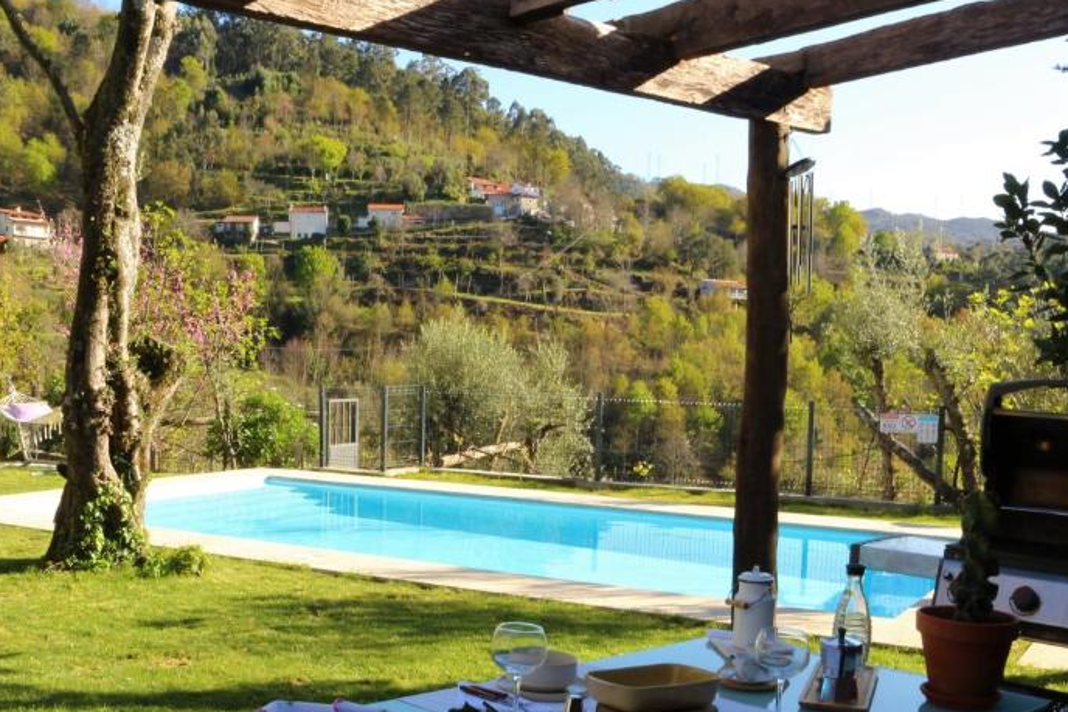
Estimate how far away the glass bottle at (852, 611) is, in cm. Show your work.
Edges: (863, 565), (863, 659)
True span ≈ 19.6 cm
Span in pixels = 659 - 565 = 94 px
Focal length ≈ 1250 px
Distance from the camera = focal length · true span / span in pixels = 1250 · 19.6 / 94 = 260.6 cm
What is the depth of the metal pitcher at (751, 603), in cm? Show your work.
Edges: (752, 567), (751, 649)
True span ≈ 17.9 cm
Span in pixels = √((752 - 751)² + (649 - 567)²) = 82 px
Distance from the camera = focal length · true span / span in pixels = 1250 · 17.9 / 82 = 272.9 cm
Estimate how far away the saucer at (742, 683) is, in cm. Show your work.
Edges: (718, 677), (775, 688)
True span ≈ 12.2 cm
Span in pixels = √((775 - 718)² + (688 - 677)²) = 58 px
Distance from the camera = focal length · true span / span in pixels = 1250 · 12.2 / 58 = 262.9 cm
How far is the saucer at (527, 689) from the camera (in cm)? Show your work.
Edges: (486, 684), (567, 692)
True span ≈ 15.9 cm
Span in pixels = √((567 - 486)² + (692 - 684)²) = 81 px
Distance from the camera = focal length · true span / span in pixels = 1250 · 15.9 / 81 = 245.4 cm
